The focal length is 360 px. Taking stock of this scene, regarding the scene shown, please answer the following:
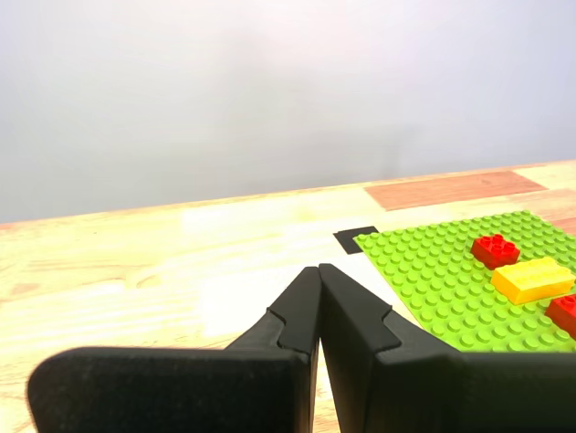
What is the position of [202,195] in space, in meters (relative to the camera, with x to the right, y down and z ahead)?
(-0.251, -0.063, 1.050)

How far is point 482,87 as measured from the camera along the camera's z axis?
113.6 cm

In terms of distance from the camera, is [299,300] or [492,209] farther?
[492,209]

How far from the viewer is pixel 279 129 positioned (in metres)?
1.02

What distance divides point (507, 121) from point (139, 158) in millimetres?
1196

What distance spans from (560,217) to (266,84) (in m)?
0.73

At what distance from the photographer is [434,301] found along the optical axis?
326 millimetres

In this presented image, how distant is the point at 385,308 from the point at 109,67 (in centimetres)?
94.8

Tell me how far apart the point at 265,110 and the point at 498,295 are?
791mm

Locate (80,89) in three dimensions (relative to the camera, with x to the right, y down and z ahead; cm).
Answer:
(-49.0, -29.9, 83.5)

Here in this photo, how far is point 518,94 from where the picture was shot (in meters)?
1.18

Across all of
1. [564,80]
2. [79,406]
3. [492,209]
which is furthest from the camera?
[564,80]

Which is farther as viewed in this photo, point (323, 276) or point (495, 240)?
point (495, 240)

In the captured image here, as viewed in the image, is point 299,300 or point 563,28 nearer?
point 299,300

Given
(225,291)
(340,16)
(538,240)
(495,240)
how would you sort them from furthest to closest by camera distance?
1. (340,16)
2. (538,240)
3. (495,240)
4. (225,291)

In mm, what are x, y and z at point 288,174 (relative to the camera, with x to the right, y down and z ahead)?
(3, -130, 1100)

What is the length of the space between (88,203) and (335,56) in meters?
0.78

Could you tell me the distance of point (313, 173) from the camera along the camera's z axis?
1123 mm

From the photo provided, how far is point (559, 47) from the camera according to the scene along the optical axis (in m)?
1.14

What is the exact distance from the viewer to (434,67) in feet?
3.48

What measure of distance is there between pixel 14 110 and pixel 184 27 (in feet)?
1.45

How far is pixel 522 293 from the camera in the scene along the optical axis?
1.055ft

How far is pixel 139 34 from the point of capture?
32.17 inches
